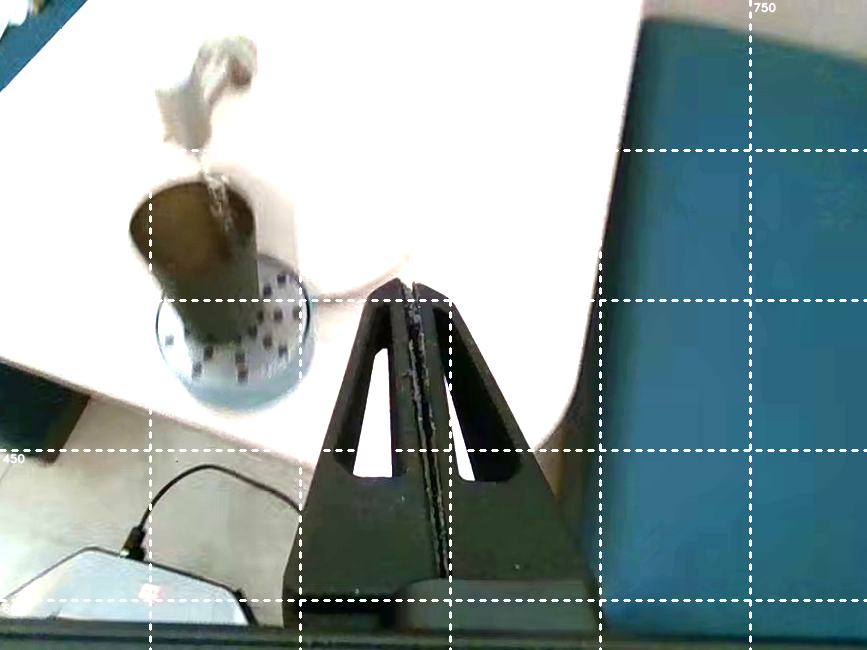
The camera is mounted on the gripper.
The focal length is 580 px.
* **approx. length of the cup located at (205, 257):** 108 mm
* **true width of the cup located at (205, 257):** 69 mm
